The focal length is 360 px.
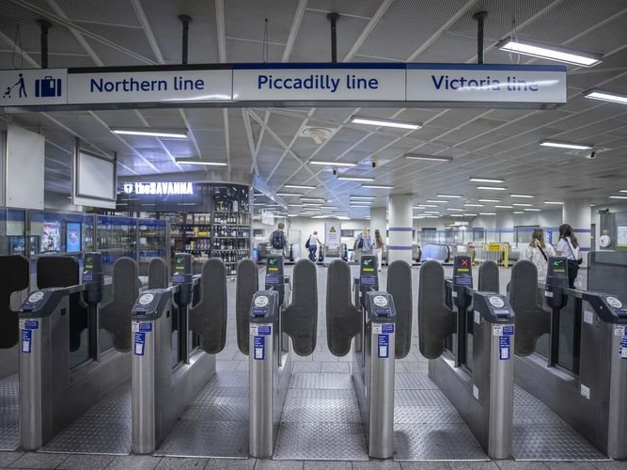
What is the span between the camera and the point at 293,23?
3469 millimetres

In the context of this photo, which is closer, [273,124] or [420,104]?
[420,104]

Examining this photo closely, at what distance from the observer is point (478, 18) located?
10.8 feet

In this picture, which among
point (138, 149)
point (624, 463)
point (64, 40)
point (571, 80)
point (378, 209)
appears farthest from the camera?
point (378, 209)

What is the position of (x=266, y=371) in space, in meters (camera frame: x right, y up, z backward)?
(-0.31, -0.90, -2.36)

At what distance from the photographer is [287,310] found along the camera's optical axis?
3428mm

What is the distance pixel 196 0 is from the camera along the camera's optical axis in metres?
3.15

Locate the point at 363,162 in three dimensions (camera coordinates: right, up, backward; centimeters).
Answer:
(131, 190, -937)

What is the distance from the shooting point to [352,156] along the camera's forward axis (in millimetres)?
8804

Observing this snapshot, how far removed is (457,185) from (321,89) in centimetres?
1177

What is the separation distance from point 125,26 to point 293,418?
394 centimetres

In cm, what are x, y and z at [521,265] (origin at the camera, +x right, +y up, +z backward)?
(196, -29, -337)

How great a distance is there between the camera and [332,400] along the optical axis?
123 inches

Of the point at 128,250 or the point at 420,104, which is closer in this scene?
the point at 420,104

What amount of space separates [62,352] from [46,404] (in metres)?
0.36

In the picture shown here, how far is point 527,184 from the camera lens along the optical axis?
12661mm

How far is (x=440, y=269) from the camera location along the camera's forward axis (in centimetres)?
334

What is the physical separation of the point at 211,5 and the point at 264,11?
0.47 m

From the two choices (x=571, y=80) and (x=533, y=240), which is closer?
(x=571, y=80)

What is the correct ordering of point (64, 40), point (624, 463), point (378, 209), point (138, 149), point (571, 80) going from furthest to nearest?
point (378, 209)
point (138, 149)
point (571, 80)
point (64, 40)
point (624, 463)

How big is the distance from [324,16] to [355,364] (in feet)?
10.9

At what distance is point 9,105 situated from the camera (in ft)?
9.55

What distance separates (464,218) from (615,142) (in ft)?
86.5
